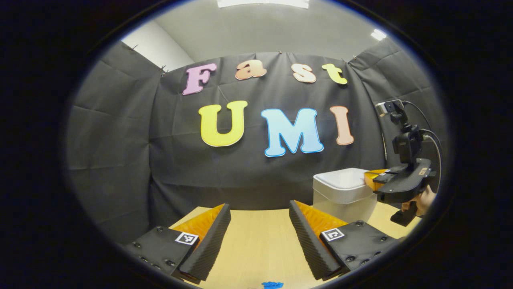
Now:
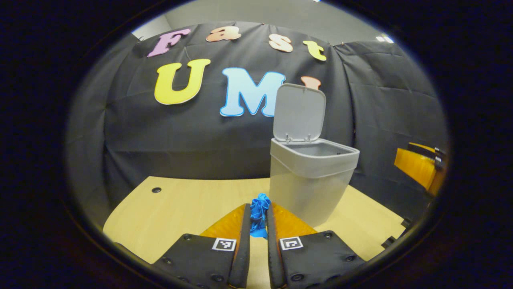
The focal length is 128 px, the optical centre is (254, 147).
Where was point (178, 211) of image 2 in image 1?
[228, 237]
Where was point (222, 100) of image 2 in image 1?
[265, 141]
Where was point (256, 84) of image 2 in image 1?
[293, 123]
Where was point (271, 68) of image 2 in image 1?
[302, 104]
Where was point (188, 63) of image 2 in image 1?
[227, 105]
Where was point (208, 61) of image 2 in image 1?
[245, 103]
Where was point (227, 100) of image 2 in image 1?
[270, 142]
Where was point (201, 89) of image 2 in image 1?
[245, 131]
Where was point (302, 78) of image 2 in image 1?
[331, 108]
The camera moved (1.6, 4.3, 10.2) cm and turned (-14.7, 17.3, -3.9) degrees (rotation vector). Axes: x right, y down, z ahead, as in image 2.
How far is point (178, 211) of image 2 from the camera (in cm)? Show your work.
Same point in image 1: (228, 237)
Lens distortion: too large to triangulate
Estimated depth ≈ 38.9 cm
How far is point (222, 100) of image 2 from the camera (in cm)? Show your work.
Same point in image 1: (265, 141)
Lens distortion: too large to triangulate
Estimated depth ≈ 61.3 cm
